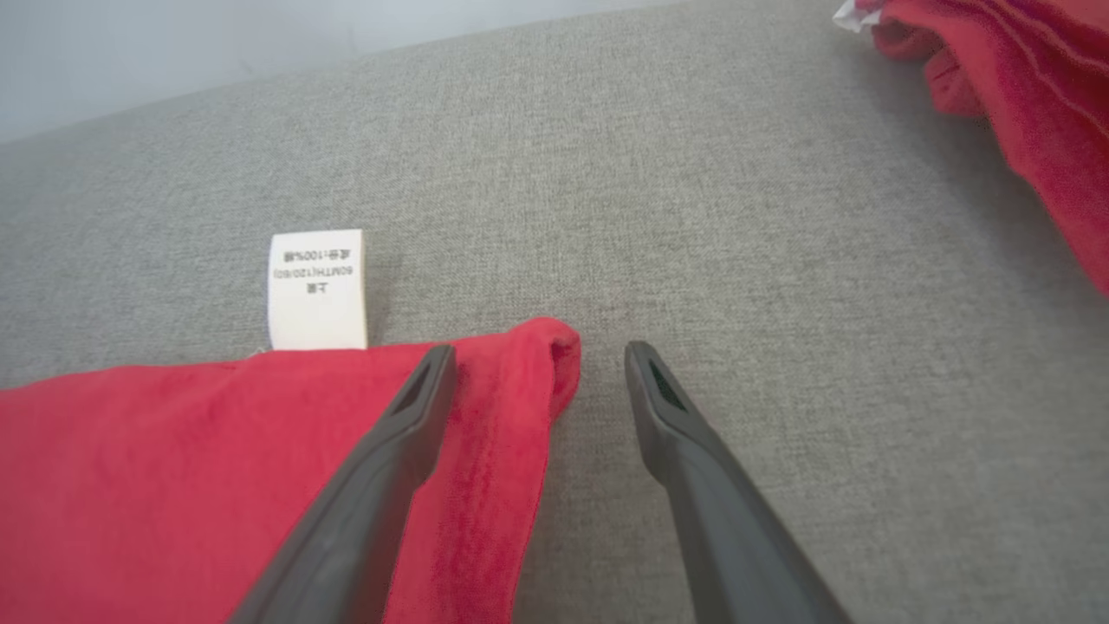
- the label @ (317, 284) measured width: 1 inch
